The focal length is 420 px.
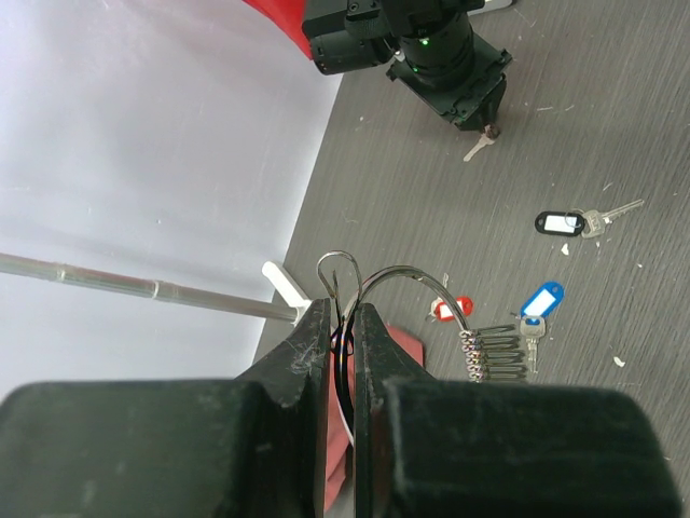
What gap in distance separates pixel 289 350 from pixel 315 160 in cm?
73.6

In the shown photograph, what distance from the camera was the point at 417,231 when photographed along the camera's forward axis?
0.545m

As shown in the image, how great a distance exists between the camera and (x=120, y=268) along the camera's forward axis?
68.8cm

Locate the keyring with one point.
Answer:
(410, 271)

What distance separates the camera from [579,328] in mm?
366

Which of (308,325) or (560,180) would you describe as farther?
(560,180)

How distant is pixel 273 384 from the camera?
76mm

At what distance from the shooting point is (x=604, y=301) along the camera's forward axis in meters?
0.353

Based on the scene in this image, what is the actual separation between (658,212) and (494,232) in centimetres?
14.9

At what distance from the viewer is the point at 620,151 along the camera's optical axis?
0.366 meters

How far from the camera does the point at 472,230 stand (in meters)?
0.475

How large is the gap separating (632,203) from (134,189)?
661 millimetres

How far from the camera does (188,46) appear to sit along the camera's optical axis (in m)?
0.652

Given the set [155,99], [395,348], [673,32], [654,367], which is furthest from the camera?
[155,99]

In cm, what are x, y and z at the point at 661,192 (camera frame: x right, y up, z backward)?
(25.3, 5.5, -33.5)

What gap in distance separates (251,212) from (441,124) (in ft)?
1.272

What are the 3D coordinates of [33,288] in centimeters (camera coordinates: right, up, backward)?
(-46.8, -4.1, -62.8)

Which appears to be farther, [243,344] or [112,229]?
[243,344]
